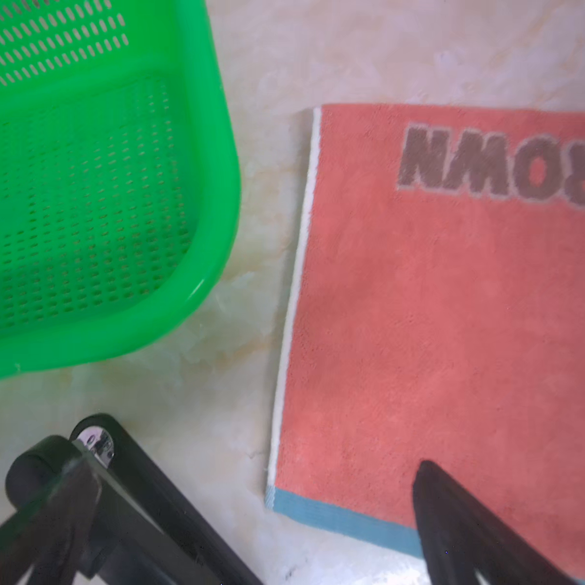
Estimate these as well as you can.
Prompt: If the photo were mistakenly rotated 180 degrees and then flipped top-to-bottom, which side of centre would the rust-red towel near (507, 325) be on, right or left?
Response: left

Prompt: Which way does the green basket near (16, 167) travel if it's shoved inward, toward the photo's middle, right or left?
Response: right

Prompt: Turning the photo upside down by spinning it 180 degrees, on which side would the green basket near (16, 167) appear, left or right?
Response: right

